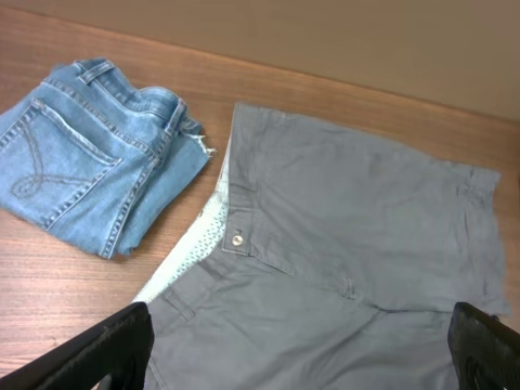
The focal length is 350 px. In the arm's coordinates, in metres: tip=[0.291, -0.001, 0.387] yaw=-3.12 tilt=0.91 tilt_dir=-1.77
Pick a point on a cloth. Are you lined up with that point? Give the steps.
Cloth: at (90, 155)
Spot straight below the gripper: (217, 345)
Error right in the image ≈ -0.181 m
Error up in the image ≈ 0.215 m
Image right, in the arm's axes = (cos(yaw), sin(yaw)) = (cos(-3.12), sin(-3.12)) = (-1.000, -0.022)
Image up, in the arm's axes = (-sin(yaw), cos(yaw)) = (0.022, -1.000)
Move = error right × image right + error up × image up = -0.181 × (-1.000, -0.022) + 0.215 × (0.022, -1.000) = (0.186, -0.211) m
New position = tip + move = (0.291, -0.001) + (0.186, -0.211) = (0.477, -0.212) m
Distance to move = √(0.186² + (-0.211)²) = 0.281 m
Lined up (within 0.02 m)? 0.281 ≥ 0.02, so no
